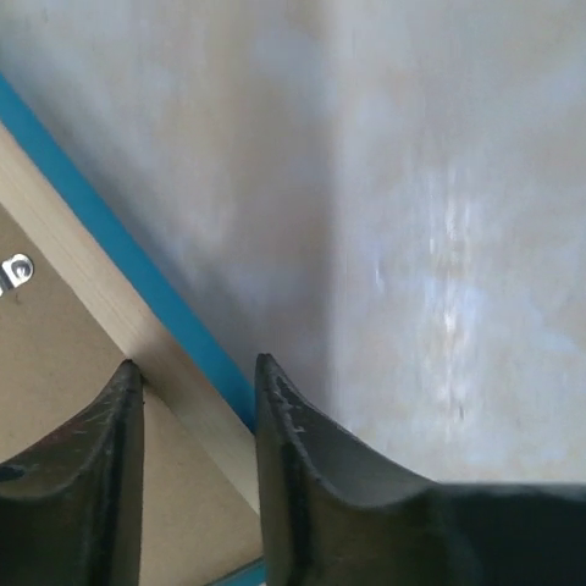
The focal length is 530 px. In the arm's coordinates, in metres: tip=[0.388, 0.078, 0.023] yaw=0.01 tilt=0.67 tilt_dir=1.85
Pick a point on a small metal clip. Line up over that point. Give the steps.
Small metal clip: pixel (9, 275)
Spot straight below the gripper: (206, 369)
Gap right in the picture ≈ -0.062 m
Gap up in the picture ≈ 0.024 m
Picture right, in the arm's axes = (cos(yaw), sin(yaw)) = (cos(0.01), sin(0.01)) = (1.000, 0.010)
Picture up, in the arm's axes = (-sin(yaw), cos(yaw)) = (-0.010, 1.000)
Move = gap right * picture right + gap up * picture up = -0.062 * (1.000, 0.010) + 0.024 * (-0.010, 1.000) = (-0.062, 0.023) m
Target = tip + move = (0.388, 0.078) + (-0.062, 0.023) = (0.326, 0.101) m
Length of the move = sqrt((-0.062)^2 + 0.023^2) = 0.066 m
Lined up to begin with (within 0.02 m)? 0.066 >= 0.02, so no
